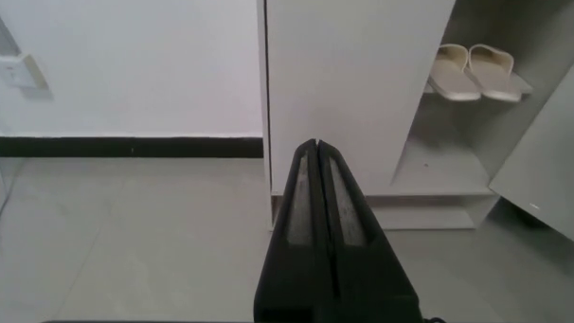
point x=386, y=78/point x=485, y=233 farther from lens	point x=485, y=233
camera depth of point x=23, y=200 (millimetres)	788
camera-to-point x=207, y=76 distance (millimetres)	737
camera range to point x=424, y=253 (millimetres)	699
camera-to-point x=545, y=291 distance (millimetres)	645
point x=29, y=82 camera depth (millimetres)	719
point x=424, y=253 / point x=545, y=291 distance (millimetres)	248
